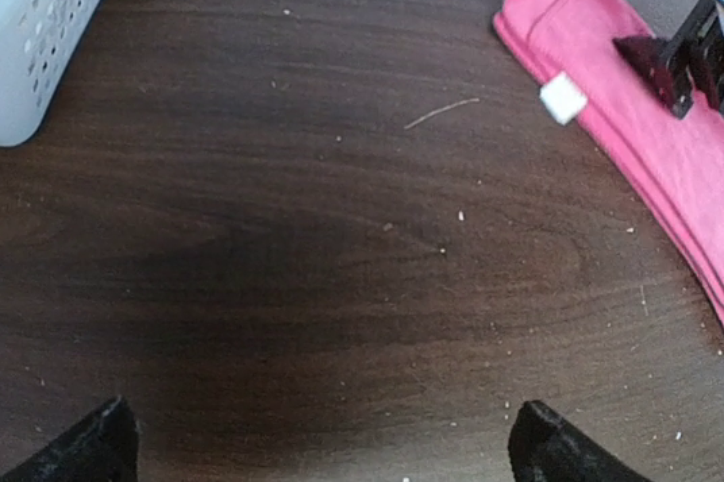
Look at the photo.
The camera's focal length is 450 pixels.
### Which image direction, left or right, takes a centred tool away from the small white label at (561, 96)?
left

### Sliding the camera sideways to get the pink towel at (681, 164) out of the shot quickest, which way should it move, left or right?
left

